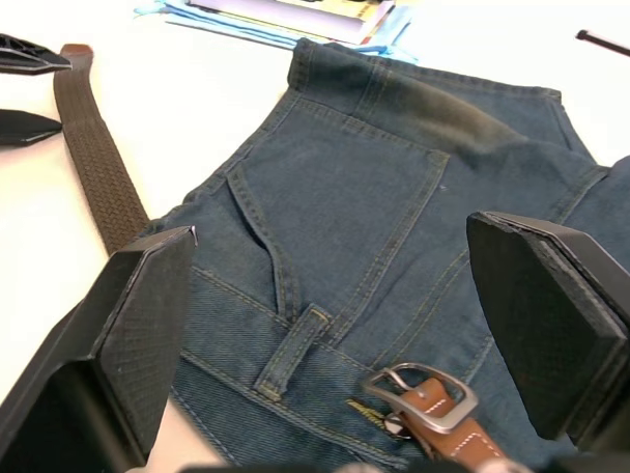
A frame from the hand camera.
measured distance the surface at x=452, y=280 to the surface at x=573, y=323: 6 inches
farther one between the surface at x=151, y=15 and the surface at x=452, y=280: the surface at x=151, y=15
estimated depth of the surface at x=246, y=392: 7 inches
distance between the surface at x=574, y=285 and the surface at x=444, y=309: 6 inches
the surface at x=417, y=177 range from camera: 11 inches
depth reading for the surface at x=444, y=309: 8 inches
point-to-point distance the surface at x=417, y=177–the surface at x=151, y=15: 15 inches
